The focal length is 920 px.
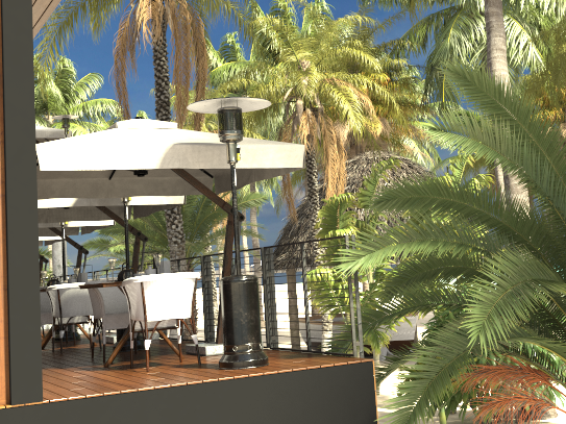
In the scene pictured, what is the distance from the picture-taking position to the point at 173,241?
22697 millimetres

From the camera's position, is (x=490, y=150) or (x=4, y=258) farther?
(x=490, y=150)

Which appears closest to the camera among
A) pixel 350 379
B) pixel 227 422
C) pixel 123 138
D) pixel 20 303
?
pixel 20 303

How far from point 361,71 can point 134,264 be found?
22.9 m

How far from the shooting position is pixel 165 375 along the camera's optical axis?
24.1 feet

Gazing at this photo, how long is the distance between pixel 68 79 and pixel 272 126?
16.6 meters

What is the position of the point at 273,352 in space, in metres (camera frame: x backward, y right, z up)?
(-8.71, -0.08, -1.30)

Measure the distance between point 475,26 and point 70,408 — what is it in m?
26.6

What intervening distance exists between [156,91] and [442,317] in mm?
11136

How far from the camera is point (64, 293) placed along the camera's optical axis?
10.9 m

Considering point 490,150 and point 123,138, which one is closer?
point 490,150

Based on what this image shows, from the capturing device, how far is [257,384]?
22.7 ft

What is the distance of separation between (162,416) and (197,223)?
17741 millimetres

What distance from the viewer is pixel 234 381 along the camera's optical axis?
684cm

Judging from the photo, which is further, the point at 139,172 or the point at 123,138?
the point at 139,172

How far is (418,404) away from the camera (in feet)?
21.9

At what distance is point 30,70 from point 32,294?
1520 mm

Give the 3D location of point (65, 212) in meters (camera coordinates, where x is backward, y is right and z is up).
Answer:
(-13.29, -3.05, 0.01)

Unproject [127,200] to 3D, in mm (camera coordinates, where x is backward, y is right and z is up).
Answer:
(-10637, -1751, 138)

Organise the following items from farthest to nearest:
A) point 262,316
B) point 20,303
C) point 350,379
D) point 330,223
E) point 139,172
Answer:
point 262,316
point 330,223
point 139,172
point 350,379
point 20,303

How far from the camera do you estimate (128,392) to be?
653 centimetres

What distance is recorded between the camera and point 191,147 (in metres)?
8.01

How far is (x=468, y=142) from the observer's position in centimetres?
727
